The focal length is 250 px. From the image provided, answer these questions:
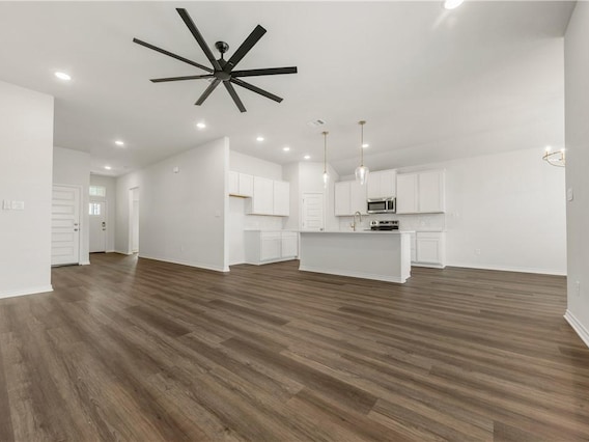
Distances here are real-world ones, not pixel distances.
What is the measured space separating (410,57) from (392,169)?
14.4 ft

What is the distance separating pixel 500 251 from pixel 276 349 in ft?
20.5

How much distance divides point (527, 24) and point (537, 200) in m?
4.50

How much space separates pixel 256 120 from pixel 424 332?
417 cm

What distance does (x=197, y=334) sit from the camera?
2.17m

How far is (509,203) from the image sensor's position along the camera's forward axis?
5754mm

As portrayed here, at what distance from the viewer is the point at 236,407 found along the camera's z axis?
1.30 metres

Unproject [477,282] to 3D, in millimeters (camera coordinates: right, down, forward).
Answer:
(3184, 1076, 4386)

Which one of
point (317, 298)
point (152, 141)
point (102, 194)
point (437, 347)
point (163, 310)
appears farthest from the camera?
point (102, 194)

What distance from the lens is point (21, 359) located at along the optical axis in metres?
1.73

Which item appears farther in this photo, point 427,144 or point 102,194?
point 102,194

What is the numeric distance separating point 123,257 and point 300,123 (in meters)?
6.91

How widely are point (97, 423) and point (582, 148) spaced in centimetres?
387

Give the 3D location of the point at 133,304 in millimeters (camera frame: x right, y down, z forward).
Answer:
(-1963, 1013, 2958)

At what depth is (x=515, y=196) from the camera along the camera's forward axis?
5697 mm

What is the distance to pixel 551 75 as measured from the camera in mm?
3314

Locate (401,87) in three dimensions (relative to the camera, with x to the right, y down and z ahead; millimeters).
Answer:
(1513, -1887, 3535)

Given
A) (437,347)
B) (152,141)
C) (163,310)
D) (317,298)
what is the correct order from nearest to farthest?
(437,347)
(163,310)
(317,298)
(152,141)

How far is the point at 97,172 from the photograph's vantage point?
28.3ft

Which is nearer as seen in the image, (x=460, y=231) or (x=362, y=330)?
(x=362, y=330)

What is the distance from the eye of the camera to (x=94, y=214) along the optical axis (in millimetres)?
8821

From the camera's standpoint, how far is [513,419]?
1.24 metres

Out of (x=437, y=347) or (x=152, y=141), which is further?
(x=152, y=141)
